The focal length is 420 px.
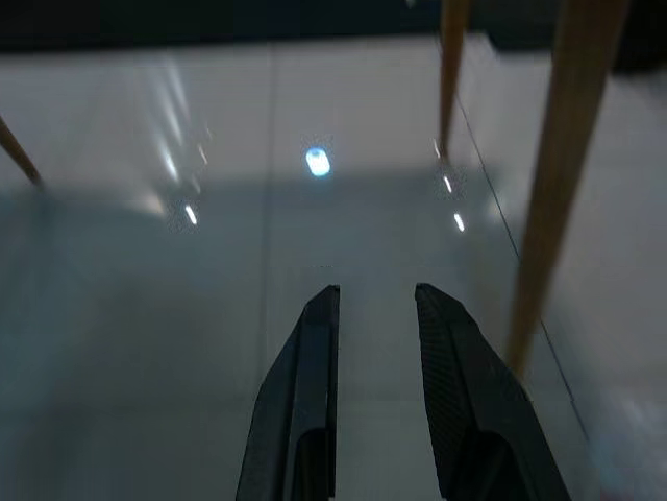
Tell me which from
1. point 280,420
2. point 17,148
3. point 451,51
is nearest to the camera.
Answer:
point 280,420

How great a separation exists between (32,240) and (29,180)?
0.645ft

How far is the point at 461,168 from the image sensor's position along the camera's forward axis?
3.308 ft

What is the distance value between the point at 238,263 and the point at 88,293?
0.975 ft

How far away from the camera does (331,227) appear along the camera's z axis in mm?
900

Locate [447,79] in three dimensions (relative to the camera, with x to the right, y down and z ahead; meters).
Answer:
(0.221, -0.316, 0.804)

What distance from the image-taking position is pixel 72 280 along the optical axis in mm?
847

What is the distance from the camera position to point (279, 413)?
2.79 inches

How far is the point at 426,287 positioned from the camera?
0.358 ft

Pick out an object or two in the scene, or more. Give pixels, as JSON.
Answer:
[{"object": "wooden bench leg", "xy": [563, 157]}]

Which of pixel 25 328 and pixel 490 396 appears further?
pixel 25 328

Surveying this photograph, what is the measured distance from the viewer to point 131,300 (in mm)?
827

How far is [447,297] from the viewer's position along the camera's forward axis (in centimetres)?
9.9

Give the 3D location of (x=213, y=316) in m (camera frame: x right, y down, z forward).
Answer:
(-0.225, 0.134, 0.805)

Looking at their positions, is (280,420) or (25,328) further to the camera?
(25,328)

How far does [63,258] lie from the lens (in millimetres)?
871

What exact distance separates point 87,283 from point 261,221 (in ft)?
1.197

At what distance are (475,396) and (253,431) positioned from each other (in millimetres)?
38
